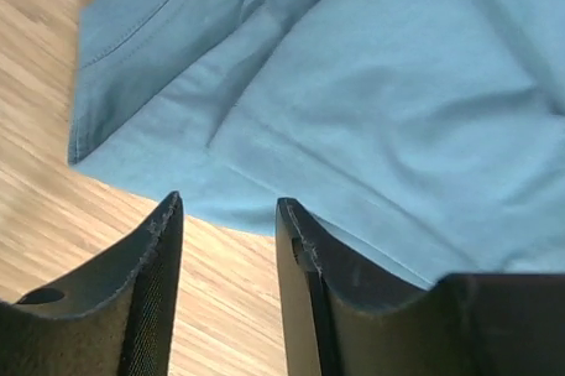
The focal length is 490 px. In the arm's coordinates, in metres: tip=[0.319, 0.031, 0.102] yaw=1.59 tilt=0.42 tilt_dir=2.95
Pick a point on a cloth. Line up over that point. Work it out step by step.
Cloth: at (383, 36)
Spot straight below the gripper: (216, 106)
Gap right in the picture ≈ 0.075 m
Gap up in the picture ≈ 0.031 m
Picture right, in the arm's axes = (cos(yaw), sin(yaw)) = (cos(1.59), sin(1.59)) = (-0.019, 1.000)
Picture up, in the arm's axes = (-sin(yaw), cos(yaw)) = (-1.000, -0.019)
Move = gap right * picture right + gap up * picture up = 0.075 * (-0.019, 1.000) + 0.031 * (-1.000, -0.019) = (-0.032, 0.074) m
New position = tip + move = (0.319, 0.031) + (-0.032, 0.074) = (0.287, 0.105) m
Distance to move = sqrt((-0.032)^2 + 0.074^2) = 0.081 m
Lined up to begin with (within 0.02 m)? 0.081 >= 0.02, so no
